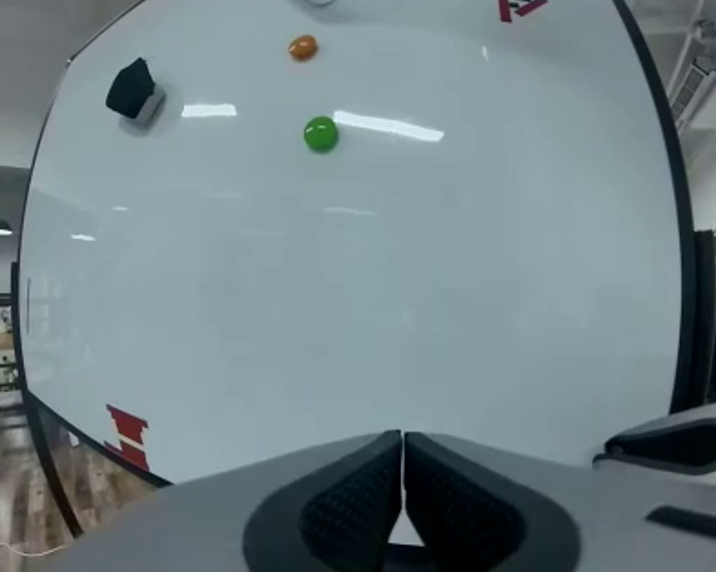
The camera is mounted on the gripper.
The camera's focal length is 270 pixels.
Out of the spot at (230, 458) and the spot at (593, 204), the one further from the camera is the spot at (230, 458).
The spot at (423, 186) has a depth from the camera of 21.5 centimeters.
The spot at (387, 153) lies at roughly 22.4 centimeters from the camera.
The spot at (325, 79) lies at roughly 24.3 centimeters from the camera.
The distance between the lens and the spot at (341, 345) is 23.2 centimeters.
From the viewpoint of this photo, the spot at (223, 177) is 27.0 centimeters away.
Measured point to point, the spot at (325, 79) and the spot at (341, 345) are 25.8 centimeters apart.
